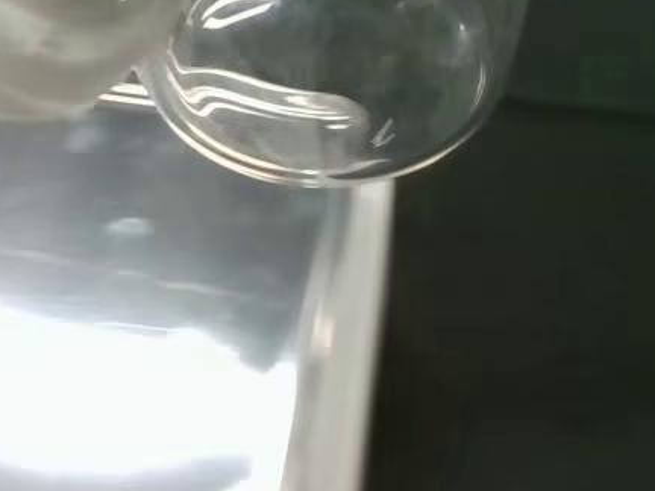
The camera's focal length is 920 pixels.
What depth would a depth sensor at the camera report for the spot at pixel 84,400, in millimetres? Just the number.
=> 277
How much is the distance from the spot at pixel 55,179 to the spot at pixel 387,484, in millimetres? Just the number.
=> 177
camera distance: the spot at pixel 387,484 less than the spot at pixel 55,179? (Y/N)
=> Y.
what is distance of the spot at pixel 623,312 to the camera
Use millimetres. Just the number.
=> 324
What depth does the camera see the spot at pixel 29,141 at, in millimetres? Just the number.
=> 372
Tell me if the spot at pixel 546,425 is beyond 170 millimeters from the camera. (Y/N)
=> Y.
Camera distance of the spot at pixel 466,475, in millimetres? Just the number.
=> 270
